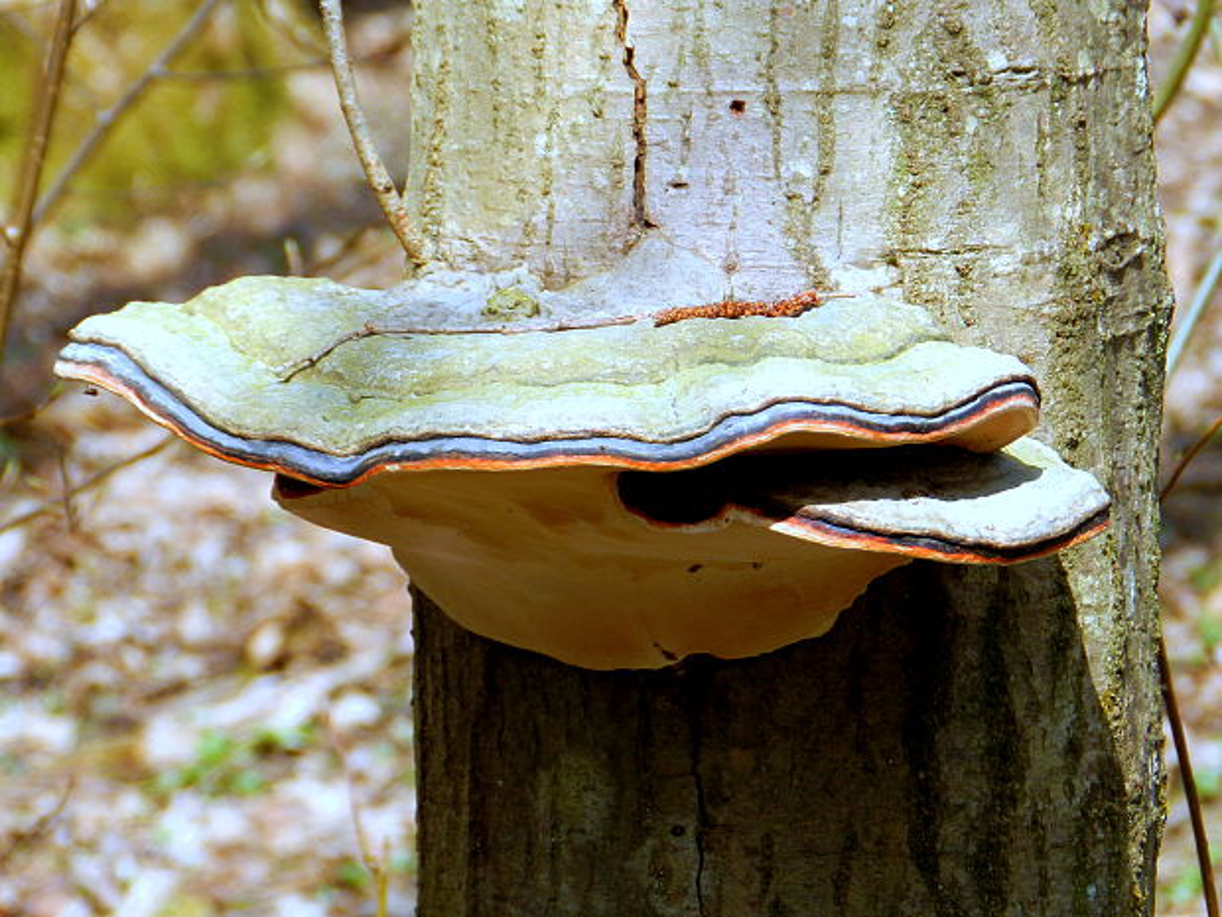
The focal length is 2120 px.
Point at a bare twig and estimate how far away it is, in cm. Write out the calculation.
Pixel: (576, 326)
Edges: (276, 373), (852, 294)
Size in the image = √((852 - 276)² + (373 - 294)²) = 581 px
Actual size ≈ 17.5 cm
Depth = focal length · actual size / size in the image = 2120 · 17.5 / 581 = 63.9 cm
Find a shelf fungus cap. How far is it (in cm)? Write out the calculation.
Pixel: (610, 446)
Edges: (58, 367), (1098, 509)
Size in the image = √((1098 - 58)² + (509 - 367)²) = 1050 px
Actual size ≈ 29.2 cm
Depth = focal length · actual size / size in the image = 2120 · 29.2 / 1050 = 59.0 cm
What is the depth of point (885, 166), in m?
0.677
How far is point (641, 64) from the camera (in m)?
0.688
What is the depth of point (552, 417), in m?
0.556
